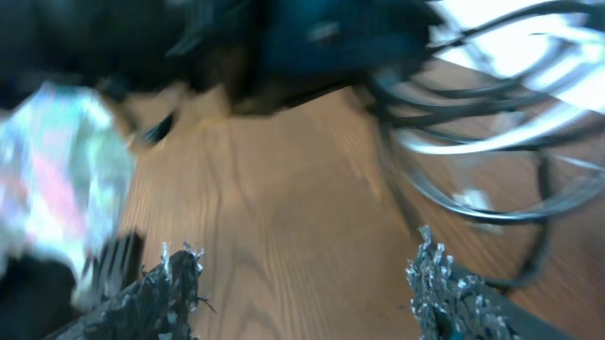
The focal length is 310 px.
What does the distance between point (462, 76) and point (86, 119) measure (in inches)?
34.98

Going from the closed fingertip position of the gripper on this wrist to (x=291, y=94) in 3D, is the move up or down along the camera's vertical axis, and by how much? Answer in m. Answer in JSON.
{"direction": "up", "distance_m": 0.065}

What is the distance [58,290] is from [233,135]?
19.18 inches

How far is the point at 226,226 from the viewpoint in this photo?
501 millimetres

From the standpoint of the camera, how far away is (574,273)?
11.62 inches

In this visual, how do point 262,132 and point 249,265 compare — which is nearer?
point 249,265

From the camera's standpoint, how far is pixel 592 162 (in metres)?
0.383

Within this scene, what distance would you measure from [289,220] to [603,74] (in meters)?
0.488

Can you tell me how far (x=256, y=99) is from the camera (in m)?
0.129

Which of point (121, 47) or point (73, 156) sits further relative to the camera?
point (73, 156)

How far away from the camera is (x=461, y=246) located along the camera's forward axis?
350 mm

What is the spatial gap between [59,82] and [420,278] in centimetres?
14.3

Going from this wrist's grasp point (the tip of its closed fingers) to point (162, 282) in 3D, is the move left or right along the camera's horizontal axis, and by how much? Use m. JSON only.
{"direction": "left", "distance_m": 0.033}

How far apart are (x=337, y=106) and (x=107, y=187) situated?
0.683m

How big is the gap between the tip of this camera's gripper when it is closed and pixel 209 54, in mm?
82

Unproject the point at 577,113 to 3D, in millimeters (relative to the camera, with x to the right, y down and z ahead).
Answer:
(417, -82, 456)

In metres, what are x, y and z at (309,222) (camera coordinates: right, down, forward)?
(0.015, 0.080, 0.451)

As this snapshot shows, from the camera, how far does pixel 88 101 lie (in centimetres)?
74.7

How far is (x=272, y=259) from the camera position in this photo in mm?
418

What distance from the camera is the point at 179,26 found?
0.104m

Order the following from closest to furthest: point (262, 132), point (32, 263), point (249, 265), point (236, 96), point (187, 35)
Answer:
1. point (187, 35)
2. point (236, 96)
3. point (32, 263)
4. point (249, 265)
5. point (262, 132)

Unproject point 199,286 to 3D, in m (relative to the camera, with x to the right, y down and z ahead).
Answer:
(-0.030, 0.035, 0.090)

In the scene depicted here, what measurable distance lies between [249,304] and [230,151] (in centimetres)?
38.7

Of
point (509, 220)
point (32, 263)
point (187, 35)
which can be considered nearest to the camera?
point (187, 35)

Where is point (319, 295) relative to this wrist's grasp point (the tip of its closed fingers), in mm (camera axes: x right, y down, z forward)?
(23, 114, 263)

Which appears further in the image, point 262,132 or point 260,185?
point 262,132

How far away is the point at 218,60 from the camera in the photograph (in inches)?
4.30
